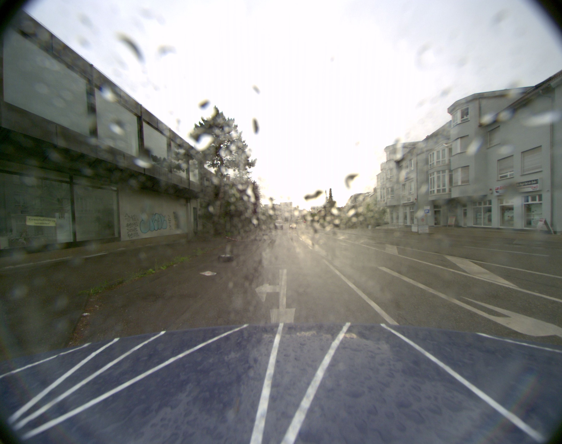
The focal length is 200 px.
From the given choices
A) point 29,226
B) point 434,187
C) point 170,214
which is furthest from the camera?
point 434,187

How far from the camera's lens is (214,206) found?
69.9ft

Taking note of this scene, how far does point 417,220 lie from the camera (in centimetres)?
2406

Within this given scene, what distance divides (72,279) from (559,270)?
45.1ft

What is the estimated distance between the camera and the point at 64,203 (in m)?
7.57

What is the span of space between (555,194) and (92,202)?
27.4 m

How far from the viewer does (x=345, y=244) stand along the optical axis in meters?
13.5

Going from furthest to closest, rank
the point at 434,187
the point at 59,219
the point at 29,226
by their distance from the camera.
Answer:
the point at 434,187, the point at 59,219, the point at 29,226

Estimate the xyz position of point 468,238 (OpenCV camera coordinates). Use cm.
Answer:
(1315, 102, 1392)

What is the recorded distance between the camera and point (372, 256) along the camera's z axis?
8905 millimetres

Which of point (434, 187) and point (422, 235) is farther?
point (434, 187)

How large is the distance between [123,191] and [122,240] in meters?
2.54

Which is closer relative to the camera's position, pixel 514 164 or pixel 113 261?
pixel 113 261

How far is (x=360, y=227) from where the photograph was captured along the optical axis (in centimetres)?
3956

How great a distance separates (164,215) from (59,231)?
6.45 m

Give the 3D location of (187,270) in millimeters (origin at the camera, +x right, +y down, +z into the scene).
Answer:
(-3305, 1626, 6916)

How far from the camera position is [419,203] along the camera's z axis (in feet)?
76.7

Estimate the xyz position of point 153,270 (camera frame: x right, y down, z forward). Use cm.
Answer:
(-407, 145, 626)

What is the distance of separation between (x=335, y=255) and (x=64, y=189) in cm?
1146

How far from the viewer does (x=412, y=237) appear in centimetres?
1676

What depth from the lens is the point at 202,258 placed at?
30.9ft

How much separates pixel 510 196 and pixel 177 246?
25.0 meters

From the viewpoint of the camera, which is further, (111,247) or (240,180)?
(240,180)
